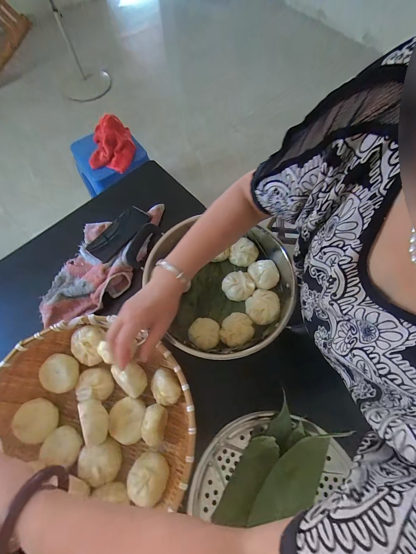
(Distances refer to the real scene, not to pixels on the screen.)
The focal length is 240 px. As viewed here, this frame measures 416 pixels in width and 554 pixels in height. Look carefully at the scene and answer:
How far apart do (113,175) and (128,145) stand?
0.186m

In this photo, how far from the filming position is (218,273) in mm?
580

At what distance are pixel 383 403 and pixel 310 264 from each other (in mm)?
167

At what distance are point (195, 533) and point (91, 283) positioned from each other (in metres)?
0.469

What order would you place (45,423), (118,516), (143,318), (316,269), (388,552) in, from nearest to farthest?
1. (388,552)
2. (118,516)
3. (316,269)
4. (143,318)
5. (45,423)

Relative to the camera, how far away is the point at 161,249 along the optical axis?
0.516m

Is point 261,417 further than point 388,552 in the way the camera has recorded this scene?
Yes

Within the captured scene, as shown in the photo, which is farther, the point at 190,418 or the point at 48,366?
the point at 48,366

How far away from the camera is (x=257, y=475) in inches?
17.10

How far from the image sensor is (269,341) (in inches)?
17.10

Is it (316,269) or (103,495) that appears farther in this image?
(103,495)

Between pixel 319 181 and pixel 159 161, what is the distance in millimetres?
1934

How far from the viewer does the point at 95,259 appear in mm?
576

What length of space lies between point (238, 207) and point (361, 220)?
198mm

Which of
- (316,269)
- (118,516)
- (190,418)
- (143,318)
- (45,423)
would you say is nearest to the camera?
(118,516)

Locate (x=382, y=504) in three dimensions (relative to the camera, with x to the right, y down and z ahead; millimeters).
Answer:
(110, 144, 155)

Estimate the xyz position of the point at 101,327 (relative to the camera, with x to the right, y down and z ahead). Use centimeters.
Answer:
(-21.3, 10.0, 48.9)

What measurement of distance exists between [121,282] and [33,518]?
0.403m

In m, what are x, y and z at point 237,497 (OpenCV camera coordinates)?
(0.051, 0.386, 0.427)

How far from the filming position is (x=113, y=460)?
419 mm

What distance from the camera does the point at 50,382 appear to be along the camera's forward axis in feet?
1.478

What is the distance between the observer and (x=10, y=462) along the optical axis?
0.889 feet

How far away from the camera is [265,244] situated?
56.8 cm
